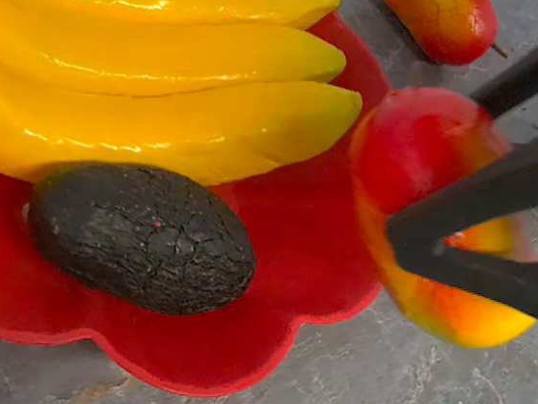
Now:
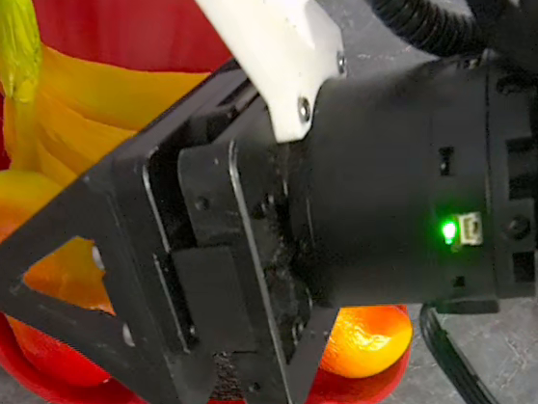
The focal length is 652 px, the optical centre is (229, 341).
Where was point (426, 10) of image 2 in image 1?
moved
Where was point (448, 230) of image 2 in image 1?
moved
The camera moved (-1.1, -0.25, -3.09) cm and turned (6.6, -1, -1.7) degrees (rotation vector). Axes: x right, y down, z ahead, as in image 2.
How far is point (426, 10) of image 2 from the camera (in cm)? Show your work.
In image 1: it moved, so can't triangulate
Depth ≈ 13.3 cm
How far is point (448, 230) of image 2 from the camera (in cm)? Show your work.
In image 1: it moved, so can't triangulate
Depth ≈ 13.8 cm
